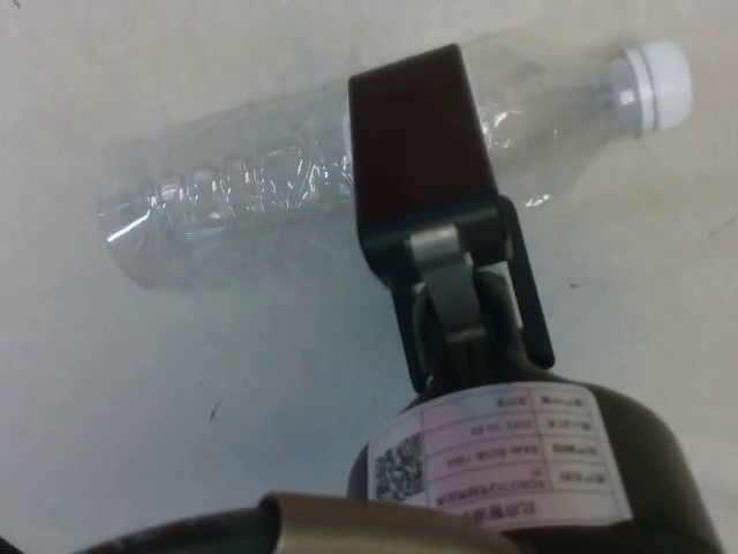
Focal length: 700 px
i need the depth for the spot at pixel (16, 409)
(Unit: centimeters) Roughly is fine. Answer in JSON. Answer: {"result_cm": 43}
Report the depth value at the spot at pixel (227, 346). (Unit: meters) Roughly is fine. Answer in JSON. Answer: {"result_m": 0.39}
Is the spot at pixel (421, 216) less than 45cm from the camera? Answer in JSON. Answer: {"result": true}
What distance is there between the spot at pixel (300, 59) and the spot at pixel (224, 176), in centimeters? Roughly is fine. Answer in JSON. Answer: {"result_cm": 6}
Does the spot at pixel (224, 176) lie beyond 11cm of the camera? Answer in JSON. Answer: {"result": true}
